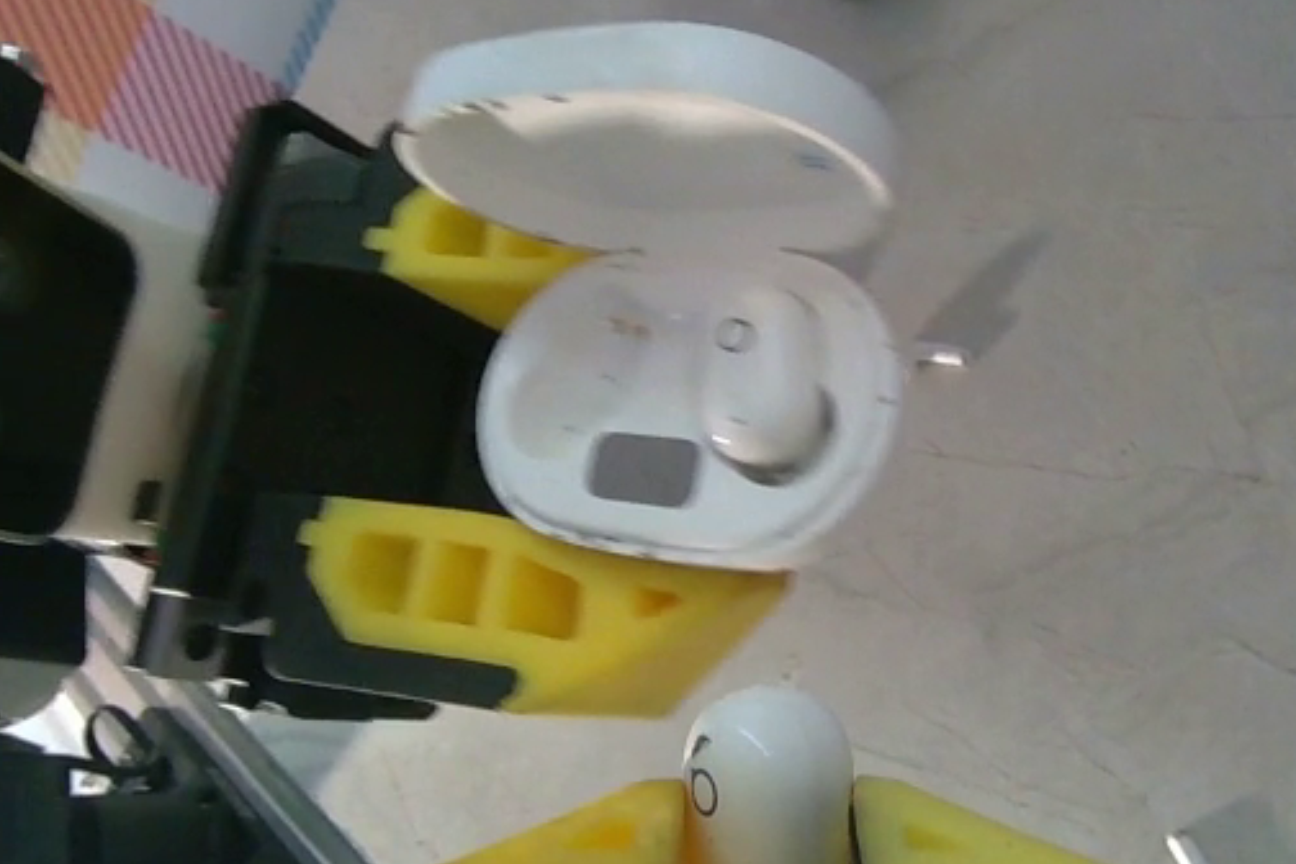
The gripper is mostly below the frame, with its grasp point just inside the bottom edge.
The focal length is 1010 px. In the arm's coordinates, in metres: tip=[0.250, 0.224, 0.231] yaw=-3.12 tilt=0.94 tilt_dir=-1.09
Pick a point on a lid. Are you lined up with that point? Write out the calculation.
Lid: at (613, 137)
Spot straight below the gripper: (767, 837)
Error right in the image ≈ -0.008 m
Error up in the image ≈ 0.069 m
Image right, in the arm's axes = (cos(yaw), sin(yaw)) = (cos(-3.12), sin(-3.12)) = (-1.000, -0.022)
Image up, in the arm's axes = (-sin(yaw), cos(yaw)) = (0.022, -1.000)
Move = error right × image right + error up × image up = -0.008 × (-1.000, -0.022) + 0.069 × (0.022, -1.000) = (0.010, -0.069) m
New position = tip + move = (0.250, 0.224) + (0.010, -0.069) = (0.260, 0.155) m
Length of the move = √(0.010² + (-0.069)²) = 0.070 m
Lined up (within 0.02 m)? 0.070 ≥ 0.02, so no
